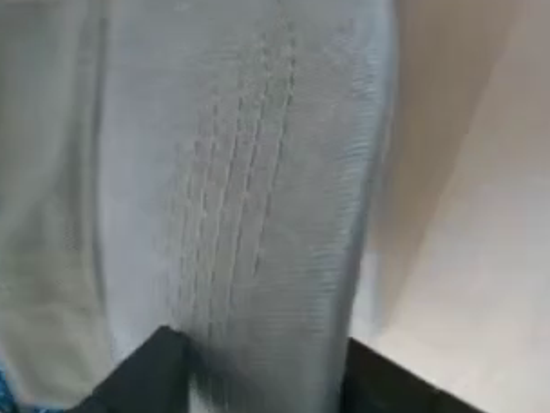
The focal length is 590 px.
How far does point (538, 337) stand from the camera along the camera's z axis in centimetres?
26.0

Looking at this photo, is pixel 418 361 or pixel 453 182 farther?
pixel 418 361

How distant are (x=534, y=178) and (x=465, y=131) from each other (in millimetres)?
30

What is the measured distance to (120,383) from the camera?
7.5 centimetres

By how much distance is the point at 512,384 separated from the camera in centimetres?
27.8

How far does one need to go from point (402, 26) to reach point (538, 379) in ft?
0.530

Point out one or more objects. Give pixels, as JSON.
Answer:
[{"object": "top hat", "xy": [261, 319]}]

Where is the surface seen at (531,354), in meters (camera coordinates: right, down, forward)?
(0.107, 0.063, 0.266)

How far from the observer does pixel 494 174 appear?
23.9 cm

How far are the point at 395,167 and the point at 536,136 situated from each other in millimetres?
55

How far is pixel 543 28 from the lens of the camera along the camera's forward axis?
208 millimetres

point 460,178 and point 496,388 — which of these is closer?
point 460,178

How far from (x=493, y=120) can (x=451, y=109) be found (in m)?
0.015

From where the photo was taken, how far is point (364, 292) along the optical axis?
299 millimetres

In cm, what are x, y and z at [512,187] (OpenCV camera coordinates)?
(8.8, -0.7, 23.7)

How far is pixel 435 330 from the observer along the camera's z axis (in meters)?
0.288

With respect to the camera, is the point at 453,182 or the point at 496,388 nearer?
the point at 453,182

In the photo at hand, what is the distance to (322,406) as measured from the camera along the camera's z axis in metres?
0.085
